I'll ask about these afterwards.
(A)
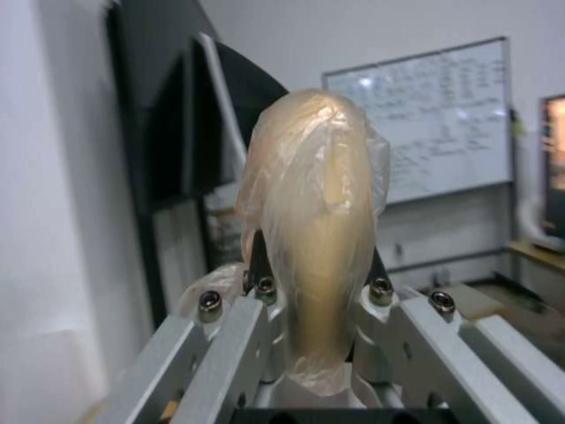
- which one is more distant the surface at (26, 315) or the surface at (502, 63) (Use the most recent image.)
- the surface at (502, 63)
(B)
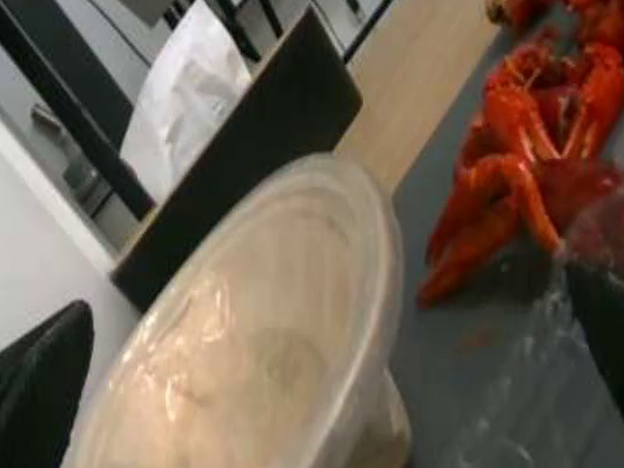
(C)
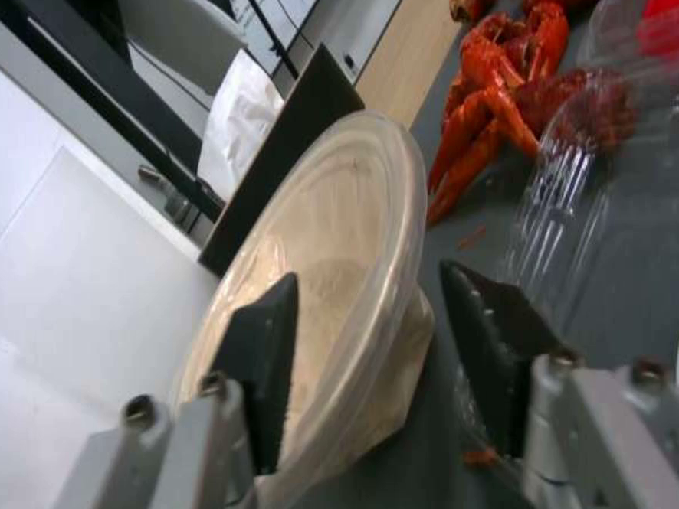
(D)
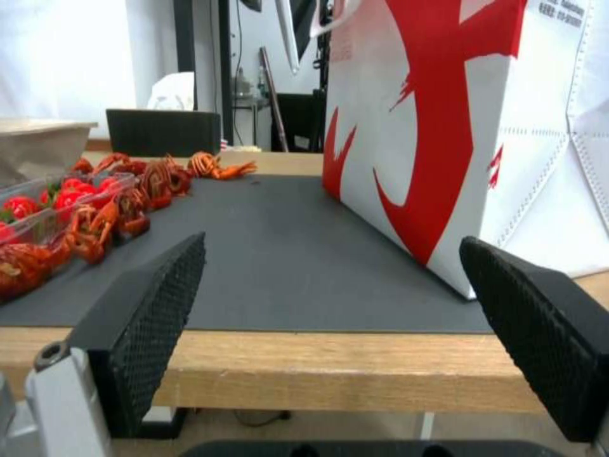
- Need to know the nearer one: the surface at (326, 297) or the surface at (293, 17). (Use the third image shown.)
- the surface at (326, 297)
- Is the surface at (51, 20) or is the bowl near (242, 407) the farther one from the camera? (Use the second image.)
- the surface at (51, 20)
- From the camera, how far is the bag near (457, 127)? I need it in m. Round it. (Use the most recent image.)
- around 0.2 m
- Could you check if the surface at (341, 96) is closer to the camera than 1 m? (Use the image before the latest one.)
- yes
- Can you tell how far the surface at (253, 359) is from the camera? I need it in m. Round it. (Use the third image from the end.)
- around 0.3 m
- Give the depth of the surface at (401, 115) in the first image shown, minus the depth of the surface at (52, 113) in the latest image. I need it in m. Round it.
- 1.6 m
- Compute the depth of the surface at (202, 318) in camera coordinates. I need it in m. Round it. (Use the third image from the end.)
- around 0.3 m
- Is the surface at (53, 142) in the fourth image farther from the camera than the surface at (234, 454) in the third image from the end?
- yes
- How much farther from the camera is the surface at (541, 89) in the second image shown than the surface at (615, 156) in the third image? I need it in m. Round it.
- 0.1 m
